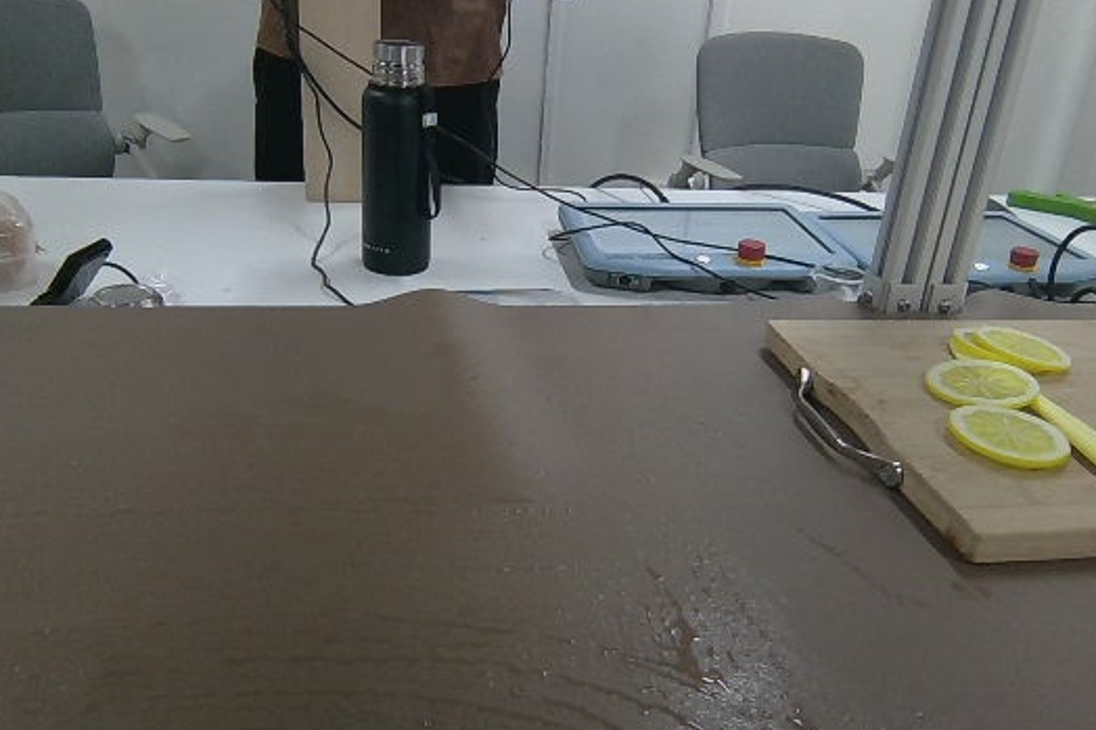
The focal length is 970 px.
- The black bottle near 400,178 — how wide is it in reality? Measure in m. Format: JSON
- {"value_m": 0.070}
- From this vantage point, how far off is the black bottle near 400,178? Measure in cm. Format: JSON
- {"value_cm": 96.4}
